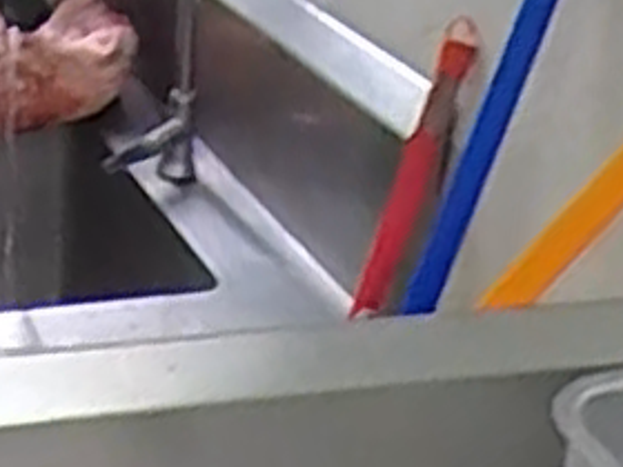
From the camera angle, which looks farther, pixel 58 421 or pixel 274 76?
pixel 274 76

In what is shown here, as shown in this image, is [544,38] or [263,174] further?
[263,174]

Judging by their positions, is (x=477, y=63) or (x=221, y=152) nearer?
(x=477, y=63)

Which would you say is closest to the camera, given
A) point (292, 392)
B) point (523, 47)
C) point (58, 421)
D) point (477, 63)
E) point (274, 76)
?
point (58, 421)

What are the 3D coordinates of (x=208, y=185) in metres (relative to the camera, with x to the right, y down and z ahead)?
(-0.108, -0.050, 1.411)

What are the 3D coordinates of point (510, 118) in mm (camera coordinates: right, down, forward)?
(132, -77, 924)

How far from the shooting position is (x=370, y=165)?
1416 mm

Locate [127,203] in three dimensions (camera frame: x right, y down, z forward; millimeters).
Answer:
(-190, -31, 1400)

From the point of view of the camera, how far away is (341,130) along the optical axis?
1.409 m

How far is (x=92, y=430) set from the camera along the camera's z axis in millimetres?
654

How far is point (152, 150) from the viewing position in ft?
4.491

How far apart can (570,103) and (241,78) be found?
1.749 ft

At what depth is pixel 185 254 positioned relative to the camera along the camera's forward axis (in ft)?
4.751

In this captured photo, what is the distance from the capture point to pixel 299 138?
4.638 feet

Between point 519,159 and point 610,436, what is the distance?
305 millimetres

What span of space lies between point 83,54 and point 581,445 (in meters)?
0.952

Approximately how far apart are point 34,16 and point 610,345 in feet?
1.925

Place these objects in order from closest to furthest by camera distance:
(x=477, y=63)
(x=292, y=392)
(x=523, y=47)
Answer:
(x=292, y=392)
(x=523, y=47)
(x=477, y=63)

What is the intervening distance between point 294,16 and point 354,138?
0.570 ft

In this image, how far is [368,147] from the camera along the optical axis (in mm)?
1405

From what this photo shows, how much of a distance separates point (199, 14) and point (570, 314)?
0.701 m

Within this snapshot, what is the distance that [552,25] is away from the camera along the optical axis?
2.995 ft

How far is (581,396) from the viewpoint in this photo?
2.058 ft
